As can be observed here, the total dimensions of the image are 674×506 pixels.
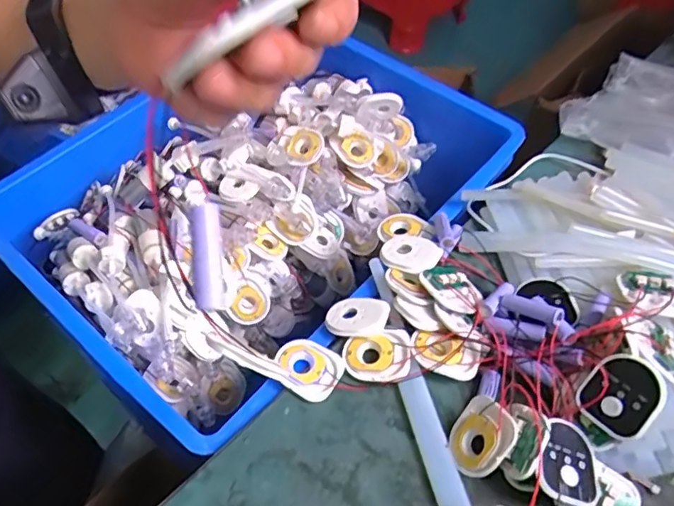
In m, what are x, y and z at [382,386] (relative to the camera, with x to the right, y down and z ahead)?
(0.038, 0.113, 0.466)

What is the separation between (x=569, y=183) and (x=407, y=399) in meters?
0.30

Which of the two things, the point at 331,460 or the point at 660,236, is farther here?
the point at 660,236

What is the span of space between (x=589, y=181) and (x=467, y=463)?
1.096 ft

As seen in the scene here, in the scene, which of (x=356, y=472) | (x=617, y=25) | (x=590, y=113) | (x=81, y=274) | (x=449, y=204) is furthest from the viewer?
(x=617, y=25)

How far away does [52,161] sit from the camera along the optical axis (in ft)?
2.13

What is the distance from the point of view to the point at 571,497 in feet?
1.29

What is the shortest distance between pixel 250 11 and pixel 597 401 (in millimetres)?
394

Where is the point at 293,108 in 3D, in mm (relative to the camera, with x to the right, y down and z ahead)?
(-55, -180, 672)

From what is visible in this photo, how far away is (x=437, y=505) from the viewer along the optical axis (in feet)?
1.36

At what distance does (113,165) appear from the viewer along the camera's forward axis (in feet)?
2.19

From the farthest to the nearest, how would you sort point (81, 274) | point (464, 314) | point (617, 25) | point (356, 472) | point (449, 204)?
point (617, 25)
point (449, 204)
point (81, 274)
point (464, 314)
point (356, 472)

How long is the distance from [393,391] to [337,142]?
336 millimetres

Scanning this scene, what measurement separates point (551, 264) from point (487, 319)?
0.298 ft

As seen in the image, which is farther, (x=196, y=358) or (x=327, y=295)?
(x=327, y=295)

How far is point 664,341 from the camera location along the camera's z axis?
1.442 feet

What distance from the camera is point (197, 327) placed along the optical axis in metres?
0.56

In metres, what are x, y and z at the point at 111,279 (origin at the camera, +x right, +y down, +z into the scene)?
(-0.230, 0.027, 0.538)

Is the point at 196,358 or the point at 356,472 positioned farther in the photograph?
the point at 196,358

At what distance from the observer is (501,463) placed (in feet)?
1.33

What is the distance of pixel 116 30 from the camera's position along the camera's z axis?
0.22m

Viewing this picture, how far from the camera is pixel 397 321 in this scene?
0.50 m

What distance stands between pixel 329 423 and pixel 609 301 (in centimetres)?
24.8
